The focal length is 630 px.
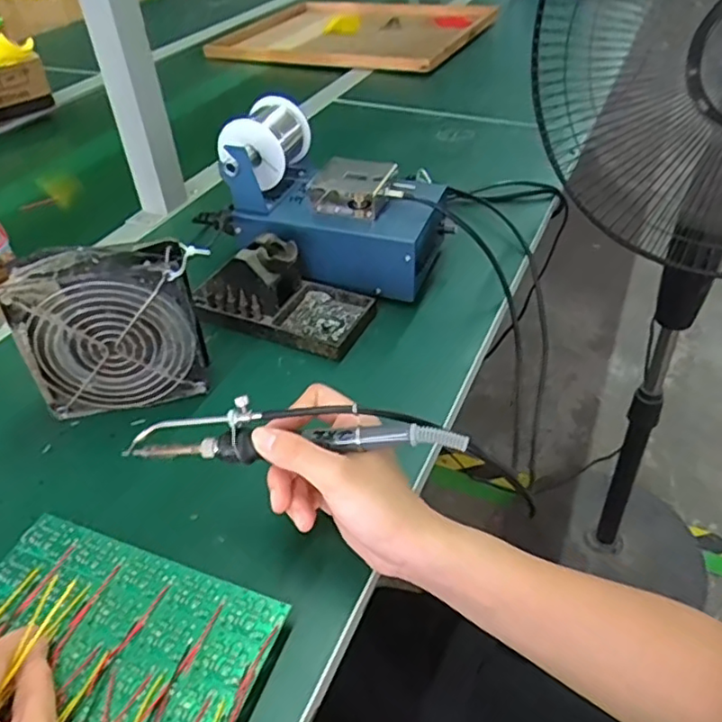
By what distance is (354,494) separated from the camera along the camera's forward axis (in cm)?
34.4

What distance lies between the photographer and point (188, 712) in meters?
0.309

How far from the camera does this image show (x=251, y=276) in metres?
0.525

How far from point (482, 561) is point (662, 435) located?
1278 millimetres

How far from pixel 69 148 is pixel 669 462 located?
1359mm

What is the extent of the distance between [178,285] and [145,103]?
32.3 centimetres

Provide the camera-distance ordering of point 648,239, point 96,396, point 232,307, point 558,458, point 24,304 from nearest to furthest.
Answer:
1. point 24,304
2. point 96,396
3. point 232,307
4. point 648,239
5. point 558,458

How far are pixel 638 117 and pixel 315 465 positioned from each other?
471mm

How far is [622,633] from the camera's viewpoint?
0.339 metres

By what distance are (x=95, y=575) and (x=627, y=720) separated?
12.35 inches

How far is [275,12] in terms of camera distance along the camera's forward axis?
153.5 centimetres

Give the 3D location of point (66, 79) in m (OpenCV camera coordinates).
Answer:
(-0.510, -0.487, 1.083)

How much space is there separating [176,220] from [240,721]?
21.54 inches

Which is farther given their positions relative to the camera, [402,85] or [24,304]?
[402,85]

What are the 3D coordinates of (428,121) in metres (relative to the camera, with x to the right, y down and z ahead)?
(0.097, -0.348, 0.909)

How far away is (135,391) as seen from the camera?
1.569ft

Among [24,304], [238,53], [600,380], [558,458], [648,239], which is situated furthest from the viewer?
[600,380]

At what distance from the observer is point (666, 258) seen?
683 millimetres

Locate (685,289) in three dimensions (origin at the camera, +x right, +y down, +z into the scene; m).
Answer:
(0.412, -0.091, 0.795)

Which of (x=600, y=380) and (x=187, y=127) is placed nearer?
(x=187, y=127)

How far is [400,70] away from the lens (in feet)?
3.579

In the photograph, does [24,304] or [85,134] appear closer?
[24,304]

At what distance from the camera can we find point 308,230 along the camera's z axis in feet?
1.853
